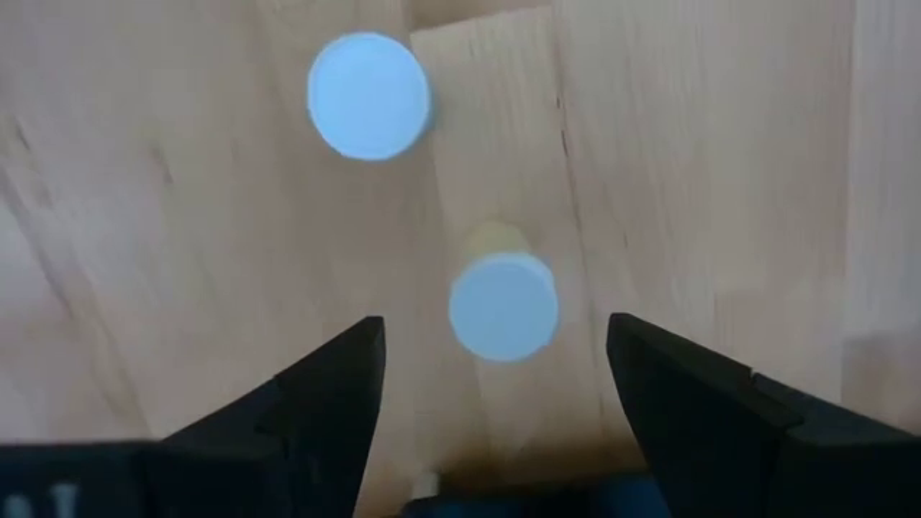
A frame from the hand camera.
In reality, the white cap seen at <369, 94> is 26mm wide.
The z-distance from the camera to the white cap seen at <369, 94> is 96mm.
